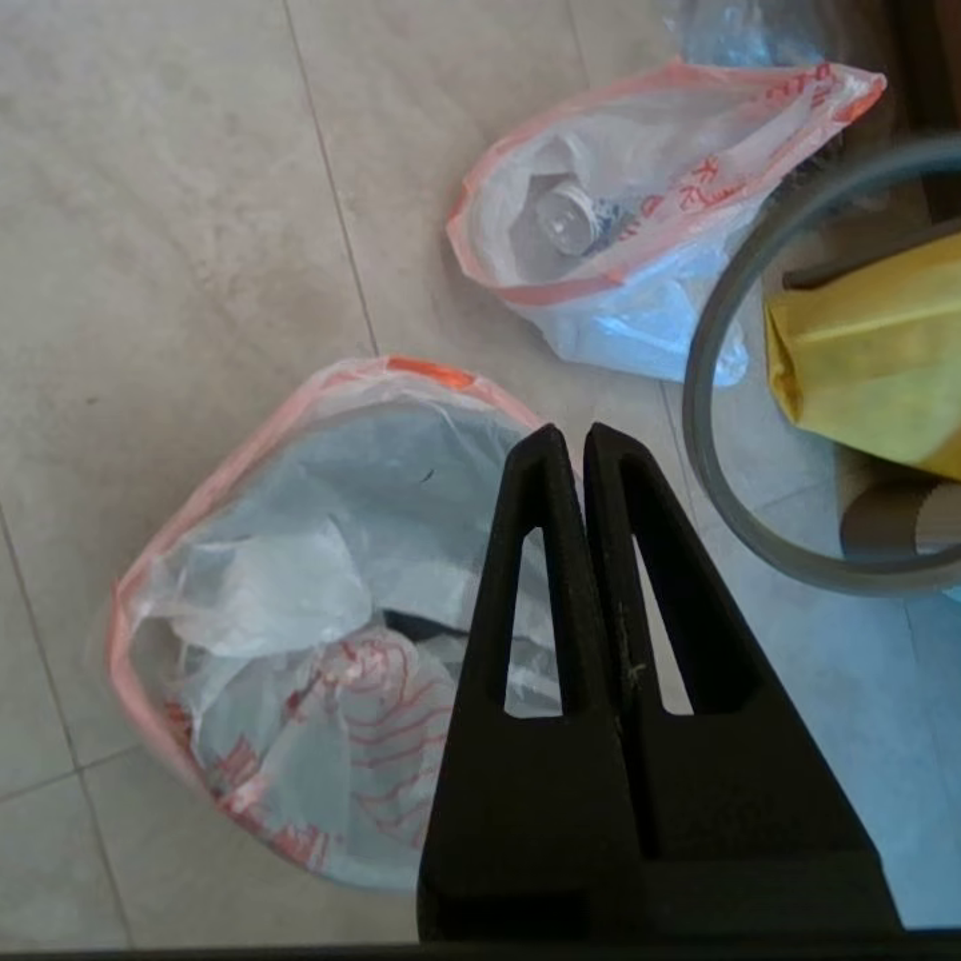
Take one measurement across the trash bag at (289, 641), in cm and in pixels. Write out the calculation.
Actual span: about 23.2 cm
Edges: (240, 824), (366, 360)
Span in the image = sqrt((366 - 240)^2 + (824 - 360)^2) = 481 px
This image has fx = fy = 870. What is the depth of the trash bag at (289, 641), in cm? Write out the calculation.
Distance from the camera = focal length * actual span / span in the image = 870 * 23.2 / 481 = 42.0 cm
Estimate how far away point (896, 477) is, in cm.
104.4
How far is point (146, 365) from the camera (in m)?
0.658
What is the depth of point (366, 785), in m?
0.432
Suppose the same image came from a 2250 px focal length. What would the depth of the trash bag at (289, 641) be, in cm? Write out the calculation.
Distance from the camera = focal length * actual span / span in the image = 2250 * 23.2 / 481 = 108.5 cm
